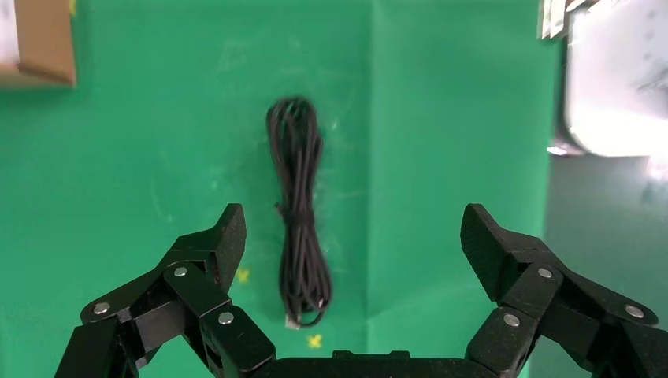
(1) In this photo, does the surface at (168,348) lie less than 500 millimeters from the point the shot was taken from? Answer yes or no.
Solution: Yes.
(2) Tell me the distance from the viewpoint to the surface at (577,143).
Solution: Approx. 27 centimeters.
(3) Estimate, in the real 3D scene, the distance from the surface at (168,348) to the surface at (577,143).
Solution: Approx. 38 centimeters.
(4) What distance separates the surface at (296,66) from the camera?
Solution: Approx. 27 centimeters.
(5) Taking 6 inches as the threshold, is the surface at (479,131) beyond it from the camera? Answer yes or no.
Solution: Yes.
